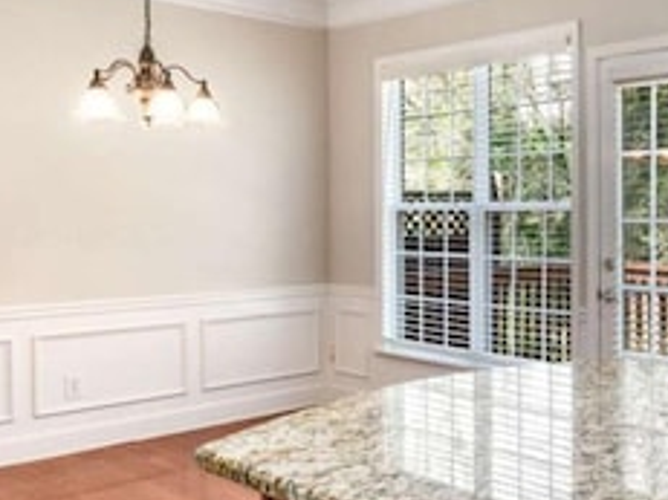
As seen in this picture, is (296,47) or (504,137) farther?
(296,47)

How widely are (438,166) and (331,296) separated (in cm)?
128

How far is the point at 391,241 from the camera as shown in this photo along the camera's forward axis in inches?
223

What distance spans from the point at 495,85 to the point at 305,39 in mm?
1607

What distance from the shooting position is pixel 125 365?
5458 mm

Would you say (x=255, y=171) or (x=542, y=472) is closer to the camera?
(x=542, y=472)

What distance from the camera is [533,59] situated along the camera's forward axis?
4603 mm

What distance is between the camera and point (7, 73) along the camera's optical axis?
5.05 m

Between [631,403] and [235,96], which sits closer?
[631,403]

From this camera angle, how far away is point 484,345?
500 centimetres

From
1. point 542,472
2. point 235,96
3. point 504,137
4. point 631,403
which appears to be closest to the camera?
point 542,472

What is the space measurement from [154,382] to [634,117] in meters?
3.11

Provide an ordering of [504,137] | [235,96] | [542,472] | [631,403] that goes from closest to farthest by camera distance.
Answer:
1. [542,472]
2. [631,403]
3. [504,137]
4. [235,96]

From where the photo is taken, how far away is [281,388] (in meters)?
6.04

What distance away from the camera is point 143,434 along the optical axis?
5528mm

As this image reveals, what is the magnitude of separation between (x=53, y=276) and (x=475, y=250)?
219 centimetres

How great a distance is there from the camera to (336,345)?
6.08 m

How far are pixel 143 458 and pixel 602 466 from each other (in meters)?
4.10

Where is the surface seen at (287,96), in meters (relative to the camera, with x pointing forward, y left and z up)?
(5.95, 0.25, 0.97)

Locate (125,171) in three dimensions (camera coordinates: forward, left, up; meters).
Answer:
(5.42, 1.08, 0.44)

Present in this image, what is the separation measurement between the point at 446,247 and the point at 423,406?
3.49 m

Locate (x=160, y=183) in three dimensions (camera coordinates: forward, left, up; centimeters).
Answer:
(553, 92, 38)

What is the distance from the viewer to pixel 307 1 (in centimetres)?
598
